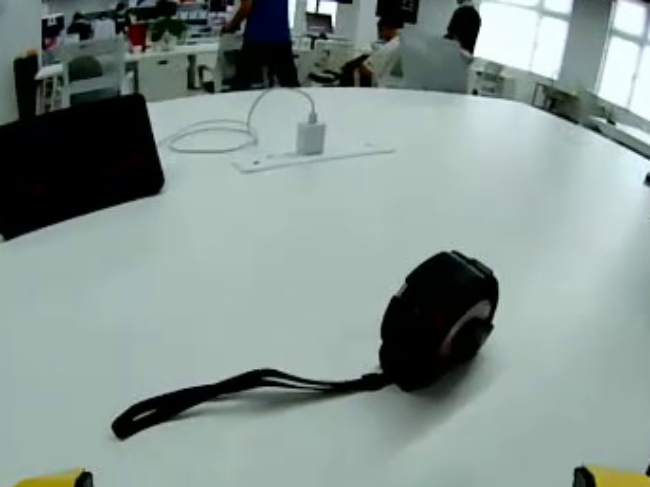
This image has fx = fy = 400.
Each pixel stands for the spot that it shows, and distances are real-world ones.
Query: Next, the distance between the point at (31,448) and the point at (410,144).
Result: approximately 74.6 cm
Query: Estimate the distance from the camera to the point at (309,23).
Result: approximately 383.9 cm
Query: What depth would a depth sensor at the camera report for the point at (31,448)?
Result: approximately 18.3 cm
